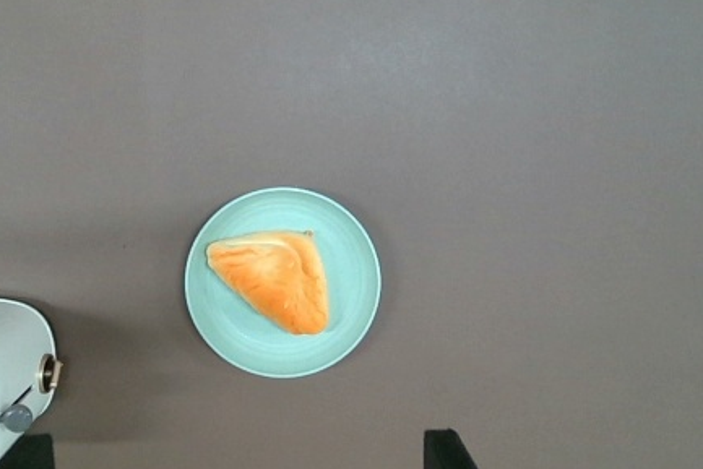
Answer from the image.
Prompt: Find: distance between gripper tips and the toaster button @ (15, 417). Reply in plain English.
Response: 44.9 cm, roughly.

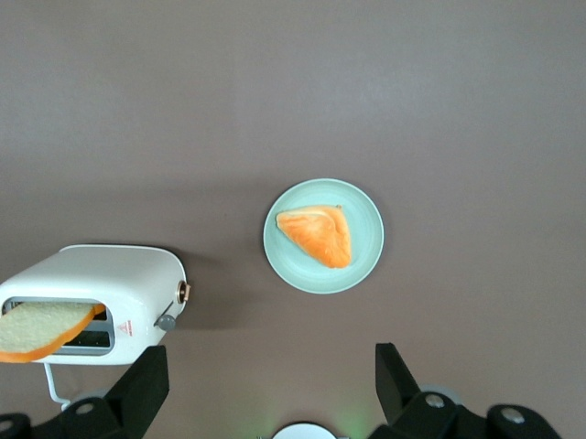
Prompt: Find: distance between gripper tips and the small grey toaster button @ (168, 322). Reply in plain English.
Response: 39.1 cm, roughly.

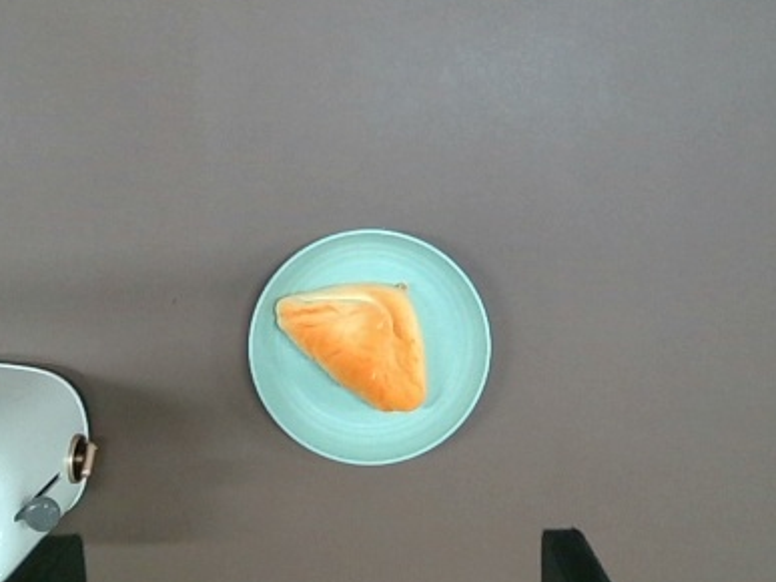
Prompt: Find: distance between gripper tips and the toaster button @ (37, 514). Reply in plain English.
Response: 44.9 cm, roughly.

